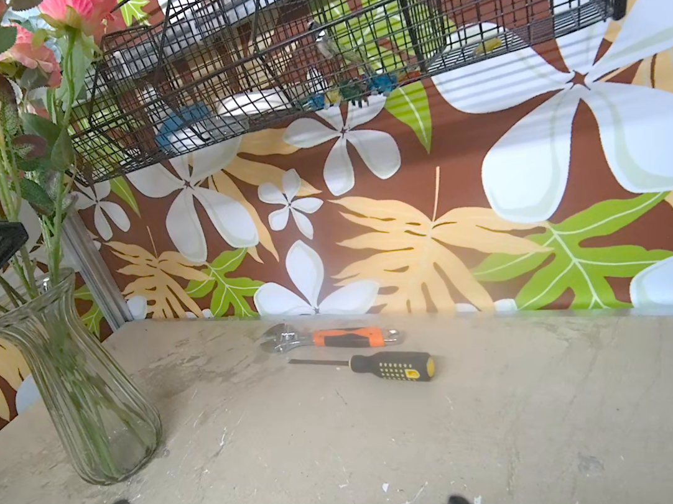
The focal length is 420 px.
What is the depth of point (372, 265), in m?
0.58
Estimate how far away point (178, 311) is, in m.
0.83
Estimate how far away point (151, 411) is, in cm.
51.2
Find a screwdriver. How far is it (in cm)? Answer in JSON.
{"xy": [393, 365], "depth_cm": 44.2}
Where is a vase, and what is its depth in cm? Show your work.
Pixel: (107, 422)
Edge pixels: (26, 302), (131, 474)
Apparent size = √((131 - 26)² + (474 - 302)²) = 202 px
Physical size ≈ 21.1 cm
Depth = focal length × physical size / apparent size = 420 × 21.1 / 202 = 43.9 cm
